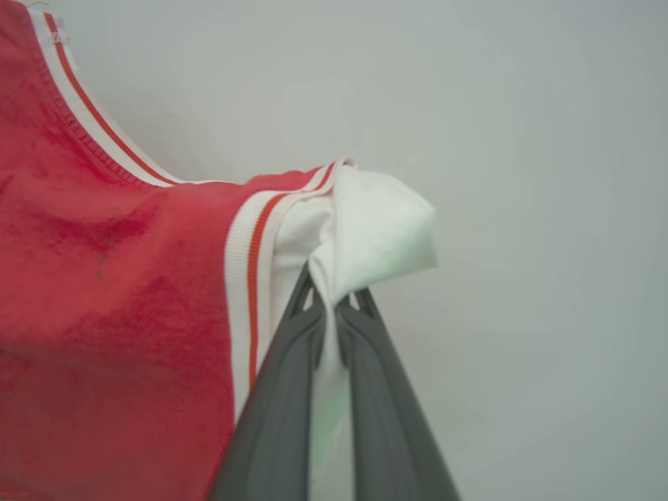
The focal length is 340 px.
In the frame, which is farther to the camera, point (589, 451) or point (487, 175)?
point (589, 451)

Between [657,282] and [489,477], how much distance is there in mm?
291

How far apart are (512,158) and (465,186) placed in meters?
0.039

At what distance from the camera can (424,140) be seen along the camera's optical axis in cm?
27.3

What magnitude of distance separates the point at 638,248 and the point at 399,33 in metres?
0.246

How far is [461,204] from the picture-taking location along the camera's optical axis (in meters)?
0.288

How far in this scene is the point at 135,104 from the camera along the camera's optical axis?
29.5 centimetres

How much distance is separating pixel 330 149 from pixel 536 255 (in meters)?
0.198

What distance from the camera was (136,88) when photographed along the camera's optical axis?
0.289m

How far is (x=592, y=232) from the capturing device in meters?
0.260

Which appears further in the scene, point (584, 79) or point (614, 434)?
point (614, 434)

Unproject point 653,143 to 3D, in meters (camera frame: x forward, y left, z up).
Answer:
(0.226, -0.219, 0.073)

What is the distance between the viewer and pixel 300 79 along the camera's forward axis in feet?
0.890

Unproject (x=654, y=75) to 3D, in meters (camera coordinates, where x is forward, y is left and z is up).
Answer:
(0.213, -0.210, 0.114)

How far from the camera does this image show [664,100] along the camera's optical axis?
216mm

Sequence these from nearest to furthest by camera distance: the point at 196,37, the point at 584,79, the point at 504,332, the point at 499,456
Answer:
the point at 584,79 → the point at 196,37 → the point at 504,332 → the point at 499,456

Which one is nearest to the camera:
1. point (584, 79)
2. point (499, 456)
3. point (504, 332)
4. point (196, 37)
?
point (584, 79)

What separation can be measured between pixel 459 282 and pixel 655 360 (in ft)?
0.672

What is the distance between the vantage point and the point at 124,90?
0.954 feet

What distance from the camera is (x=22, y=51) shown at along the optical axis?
21.6 centimetres

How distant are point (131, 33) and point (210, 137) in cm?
10.6

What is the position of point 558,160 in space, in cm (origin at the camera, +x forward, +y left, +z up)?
(24.7, -16.4, 6.6)

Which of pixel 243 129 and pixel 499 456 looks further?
pixel 499 456
